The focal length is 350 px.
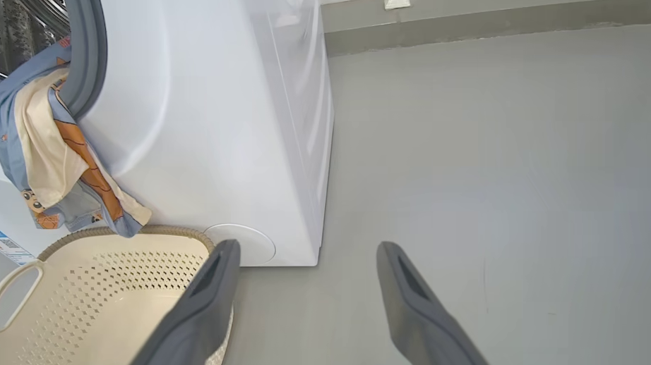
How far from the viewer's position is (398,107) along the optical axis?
758mm

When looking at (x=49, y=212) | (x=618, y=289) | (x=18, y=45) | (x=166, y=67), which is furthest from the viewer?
(x=18, y=45)

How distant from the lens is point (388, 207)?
1.895 ft

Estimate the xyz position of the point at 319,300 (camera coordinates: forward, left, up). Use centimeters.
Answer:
(47.9, 0.9, -16.7)

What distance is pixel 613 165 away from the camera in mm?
567

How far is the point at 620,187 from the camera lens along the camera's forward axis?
1.764 ft

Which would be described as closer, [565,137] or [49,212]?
[49,212]

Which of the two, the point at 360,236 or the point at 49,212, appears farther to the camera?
the point at 360,236

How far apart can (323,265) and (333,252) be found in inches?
1.07

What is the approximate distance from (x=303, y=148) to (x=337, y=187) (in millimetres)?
223

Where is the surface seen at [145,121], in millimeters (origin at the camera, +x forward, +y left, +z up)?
(350, 189, 64)

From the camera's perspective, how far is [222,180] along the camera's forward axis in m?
0.388

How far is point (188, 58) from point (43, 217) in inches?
10.12

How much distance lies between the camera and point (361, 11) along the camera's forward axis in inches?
38.84

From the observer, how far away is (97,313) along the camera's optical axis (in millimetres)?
507

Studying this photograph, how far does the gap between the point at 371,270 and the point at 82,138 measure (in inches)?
15.88

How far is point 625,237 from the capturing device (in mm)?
482

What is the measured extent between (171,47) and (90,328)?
46.6 centimetres

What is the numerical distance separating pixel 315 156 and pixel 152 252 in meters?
0.275

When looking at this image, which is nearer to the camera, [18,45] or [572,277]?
[572,277]

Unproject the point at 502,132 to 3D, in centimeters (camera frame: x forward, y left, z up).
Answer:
(65.9, -32.3, 9.2)

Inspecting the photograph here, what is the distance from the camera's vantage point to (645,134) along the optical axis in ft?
1.976

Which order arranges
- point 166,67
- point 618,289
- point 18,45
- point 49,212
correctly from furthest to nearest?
point 18,45, point 618,289, point 49,212, point 166,67
